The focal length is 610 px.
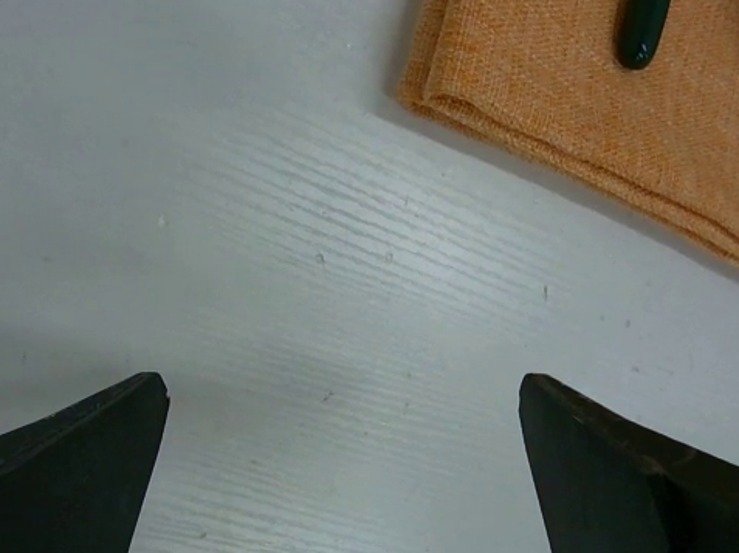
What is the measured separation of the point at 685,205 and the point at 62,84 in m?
0.207

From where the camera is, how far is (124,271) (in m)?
0.174

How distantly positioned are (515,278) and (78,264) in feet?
0.475

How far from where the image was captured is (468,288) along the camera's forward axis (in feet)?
0.707

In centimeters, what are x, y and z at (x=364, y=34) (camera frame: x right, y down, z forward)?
(-0.1, -7.7, 19.8)

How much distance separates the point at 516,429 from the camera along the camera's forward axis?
0.225 m

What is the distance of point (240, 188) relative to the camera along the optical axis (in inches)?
7.31

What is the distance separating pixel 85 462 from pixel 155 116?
107mm

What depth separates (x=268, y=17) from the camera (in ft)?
0.614

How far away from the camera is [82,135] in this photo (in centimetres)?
17.0

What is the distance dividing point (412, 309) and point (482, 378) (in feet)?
0.127

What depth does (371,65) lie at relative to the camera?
199 mm

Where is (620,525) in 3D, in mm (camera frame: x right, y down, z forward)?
(38, 38, 89)

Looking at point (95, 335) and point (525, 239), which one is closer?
point (95, 335)

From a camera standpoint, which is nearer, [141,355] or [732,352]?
[141,355]

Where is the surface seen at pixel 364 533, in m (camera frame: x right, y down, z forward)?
(-0.002, 0.089, 0.204)

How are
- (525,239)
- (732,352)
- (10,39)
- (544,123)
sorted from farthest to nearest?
(732,352)
(525,239)
(544,123)
(10,39)

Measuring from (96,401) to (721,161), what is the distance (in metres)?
0.238

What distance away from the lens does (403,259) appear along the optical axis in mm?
206

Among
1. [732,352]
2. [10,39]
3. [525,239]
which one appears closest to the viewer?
[10,39]

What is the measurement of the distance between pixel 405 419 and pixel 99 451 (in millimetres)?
118

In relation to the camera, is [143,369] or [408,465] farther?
[408,465]

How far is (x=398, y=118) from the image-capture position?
204 millimetres
